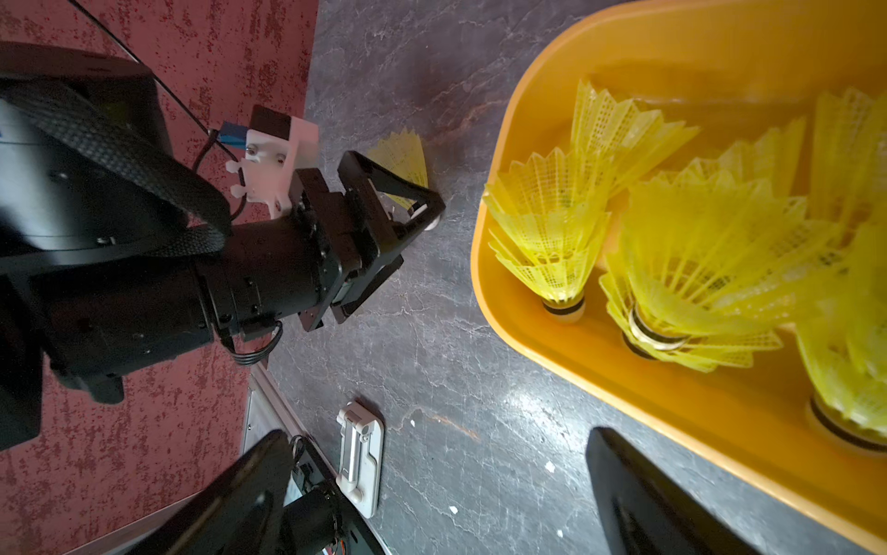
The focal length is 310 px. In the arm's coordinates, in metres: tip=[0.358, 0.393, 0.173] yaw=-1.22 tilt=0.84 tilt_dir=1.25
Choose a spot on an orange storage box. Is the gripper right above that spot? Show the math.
Orange storage box: pixel (734, 66)
Where the gripper would land: (553, 378)
Error right in the image ~ 0.071 m
Error up in the image ~ 0.139 m
Image right, in the arm's axes = (cos(yaw), sin(yaw)) = (cos(-1.22), sin(-1.22)) = (0.344, -0.939)
Image up, in the arm's axes = (-sin(yaw), cos(yaw)) = (0.939, 0.344)
Move = error right * image right + error up * image up = 0.071 * (0.344, -0.939) + 0.139 * (0.939, 0.344) = (0.155, -0.019) m
New position = tip + move = (0.358, 0.393) + (0.155, -0.019) = (0.513, 0.374) m
Length of the move = sqrt(0.155**2 + (-0.019)**2) = 0.156 m
Lined up (within 0.02 m)? 0.156 >= 0.02, so no
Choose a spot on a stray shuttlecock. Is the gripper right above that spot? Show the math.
Stray shuttlecock: pixel (561, 255)
Where the gripper would land: (553, 378)
Error right in the image ~ 0.006 m
Error up in the image ~ 0.060 m
Image right, in the arm's axes = (cos(yaw), sin(yaw)) = (cos(-1.22), sin(-1.22)) = (0.344, -0.939)
Image up, in the arm's axes = (-sin(yaw), cos(yaw)) = (0.939, 0.344)
Move = error right * image right + error up * image up = 0.006 * (0.344, -0.939) + 0.060 * (0.939, 0.344) = (0.058, 0.015) m
New position = tip + move = (0.358, 0.393) + (0.058, 0.015) = (0.416, 0.408) m
Length of the move = sqrt(0.058**2 + 0.015**2) = 0.060 m
Lined up (within 0.02 m)? 0.060 >= 0.02, so no
